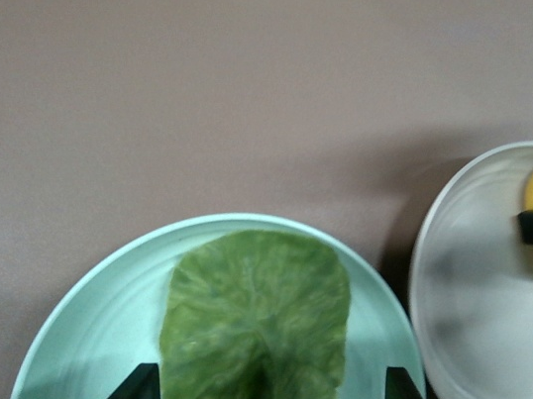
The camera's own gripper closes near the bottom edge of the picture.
[request] Lining up with the mint green plate at pixel (x=91, y=289) — what's the left/right and up/down move for the gripper, in centimetres?
[reply] To center the mint green plate at pixel (x=91, y=289) on the tool axis, the gripper moves 8.7cm to the left and 3.7cm up.
[request] Compute the distance from the fingertips to the beige plate at pixel (x=492, y=336). Measure in centimetres.
[reply] Right now, the beige plate at pixel (x=492, y=336) is 17.3cm from the gripper tips.
[request] Looking through the gripper camera, what's the vertical distance between the gripper's aim line and the crinkled green lettuce, in centimetres?
[reply] Measured in the wrist cam image, the crinkled green lettuce's vertical distance from the end effector's aim line is 0.7cm up.
[request] What's the approach distance from the fingertips to the crinkled green lettuce, in centimetres?
[reply] Measured along the approach axis, the fingertips are short of the crinkled green lettuce by 4.2cm.
